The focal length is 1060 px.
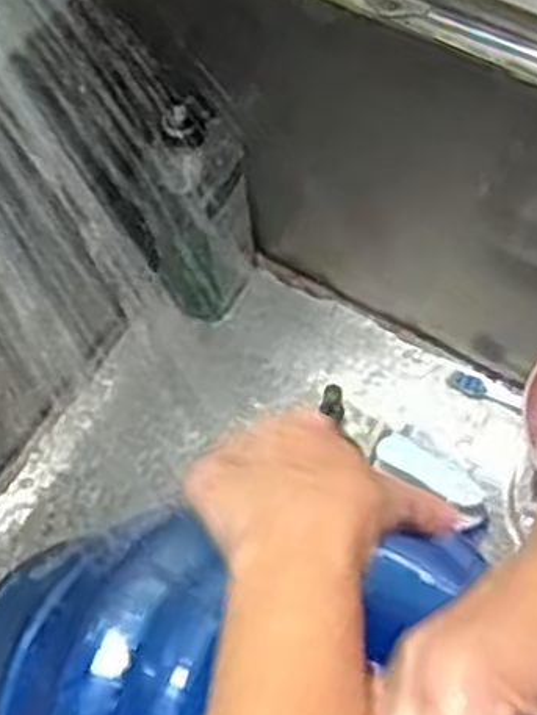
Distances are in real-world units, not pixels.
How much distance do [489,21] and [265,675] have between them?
16.73 inches

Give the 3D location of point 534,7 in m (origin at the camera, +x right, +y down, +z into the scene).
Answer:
(0.158, -0.209, 0.619)

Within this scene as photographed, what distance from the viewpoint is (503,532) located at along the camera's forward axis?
0.88 meters

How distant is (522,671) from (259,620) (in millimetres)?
94

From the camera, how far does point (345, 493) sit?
450 millimetres

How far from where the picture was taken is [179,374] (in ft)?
3.10

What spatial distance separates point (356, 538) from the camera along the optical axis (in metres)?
0.44

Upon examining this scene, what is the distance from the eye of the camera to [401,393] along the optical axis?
94.4 cm

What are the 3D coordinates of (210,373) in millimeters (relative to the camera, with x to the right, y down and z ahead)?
(-52, 12, 948)

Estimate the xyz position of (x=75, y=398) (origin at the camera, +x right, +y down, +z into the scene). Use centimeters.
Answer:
(-17.0, 3.4, 94.2)

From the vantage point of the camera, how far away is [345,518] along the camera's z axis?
440mm

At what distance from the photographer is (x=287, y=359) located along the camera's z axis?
0.95 metres

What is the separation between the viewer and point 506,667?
38.5 cm

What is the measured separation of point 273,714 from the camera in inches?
14.77
